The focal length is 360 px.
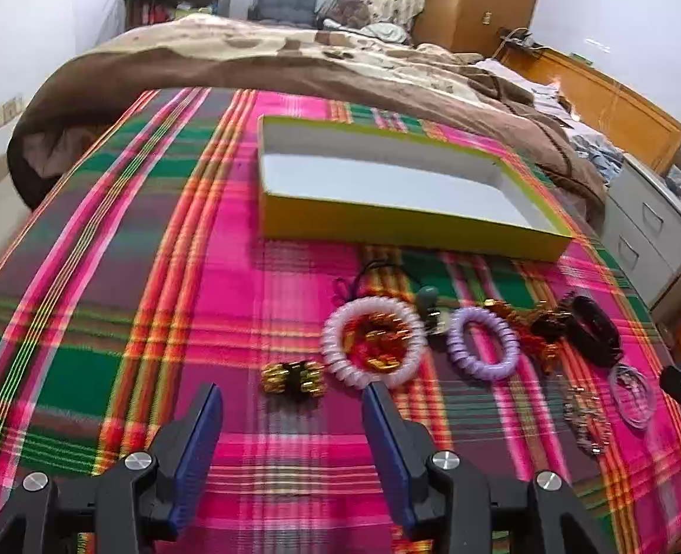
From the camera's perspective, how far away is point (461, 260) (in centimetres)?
26.9

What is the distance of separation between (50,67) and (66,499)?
2104 millimetres

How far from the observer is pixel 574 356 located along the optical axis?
0.226m

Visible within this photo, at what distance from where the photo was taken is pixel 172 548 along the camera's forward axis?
0.095m

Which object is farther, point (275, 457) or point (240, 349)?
point (240, 349)

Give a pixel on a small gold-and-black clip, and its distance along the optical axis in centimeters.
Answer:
[292,378], 15.5 centimeters

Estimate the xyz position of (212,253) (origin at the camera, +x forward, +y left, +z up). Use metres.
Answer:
(0.212, 0.078, 0.015)

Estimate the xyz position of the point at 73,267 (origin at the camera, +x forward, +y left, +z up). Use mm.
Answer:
(176, 160, 8)

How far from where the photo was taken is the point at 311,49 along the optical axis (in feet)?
3.324

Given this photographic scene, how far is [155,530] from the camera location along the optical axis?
0.180 feet

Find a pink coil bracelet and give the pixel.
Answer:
[372, 332]

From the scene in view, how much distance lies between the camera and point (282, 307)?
0.196 meters

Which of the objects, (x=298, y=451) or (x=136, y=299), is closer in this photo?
(x=298, y=451)

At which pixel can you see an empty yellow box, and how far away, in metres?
(408, 230), 0.246 metres

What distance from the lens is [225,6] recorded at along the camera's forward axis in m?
2.104

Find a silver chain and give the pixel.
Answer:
(584, 415)

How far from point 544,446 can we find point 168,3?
304.7 centimetres

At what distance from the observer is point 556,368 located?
21.2 centimetres

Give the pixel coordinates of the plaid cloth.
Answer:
(93, 297)

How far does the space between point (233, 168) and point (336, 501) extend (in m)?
0.263

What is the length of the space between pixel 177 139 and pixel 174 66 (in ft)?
1.807

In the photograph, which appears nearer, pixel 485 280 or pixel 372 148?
pixel 485 280

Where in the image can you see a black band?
[593, 329]
